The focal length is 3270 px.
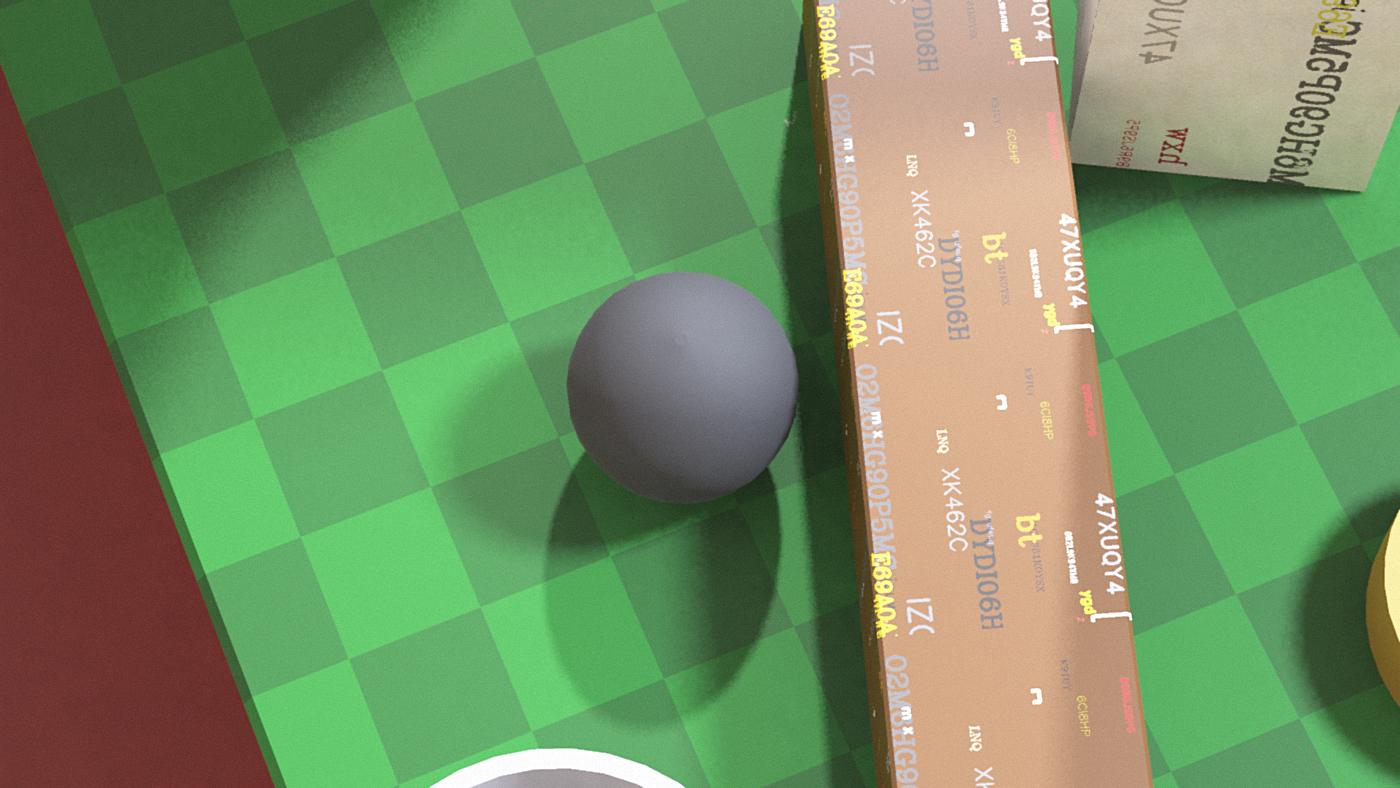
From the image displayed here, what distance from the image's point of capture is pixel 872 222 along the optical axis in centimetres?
59.7

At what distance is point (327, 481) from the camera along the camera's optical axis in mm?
620

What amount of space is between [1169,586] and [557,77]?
0.520ft

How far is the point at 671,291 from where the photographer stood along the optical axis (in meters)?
0.591

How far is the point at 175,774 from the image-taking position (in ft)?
4.379

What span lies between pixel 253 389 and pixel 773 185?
109 millimetres

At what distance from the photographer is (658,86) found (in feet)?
2.140

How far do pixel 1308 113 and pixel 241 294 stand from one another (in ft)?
0.680

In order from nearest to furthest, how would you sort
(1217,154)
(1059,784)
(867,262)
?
(1059,784) → (867,262) → (1217,154)

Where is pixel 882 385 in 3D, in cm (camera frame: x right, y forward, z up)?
(3.3, 58.5, 0.2)

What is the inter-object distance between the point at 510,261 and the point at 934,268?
9.1 centimetres

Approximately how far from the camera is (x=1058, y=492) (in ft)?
1.891

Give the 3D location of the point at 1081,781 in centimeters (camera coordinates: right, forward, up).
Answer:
(6.5, 55.6, -6.6)

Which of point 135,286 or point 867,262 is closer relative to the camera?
point 867,262

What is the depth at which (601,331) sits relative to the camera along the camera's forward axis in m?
0.591

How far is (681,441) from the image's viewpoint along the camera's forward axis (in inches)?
23.00

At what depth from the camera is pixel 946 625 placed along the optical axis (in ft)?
1.859

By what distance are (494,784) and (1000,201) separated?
16.5 cm

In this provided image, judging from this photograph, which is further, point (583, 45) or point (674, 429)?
point (583, 45)

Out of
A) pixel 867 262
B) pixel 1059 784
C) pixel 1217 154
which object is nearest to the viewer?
pixel 1059 784

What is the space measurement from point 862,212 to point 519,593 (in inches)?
3.76

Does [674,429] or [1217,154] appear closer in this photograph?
[674,429]

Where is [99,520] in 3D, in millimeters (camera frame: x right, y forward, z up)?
(-253, 1378, -53)
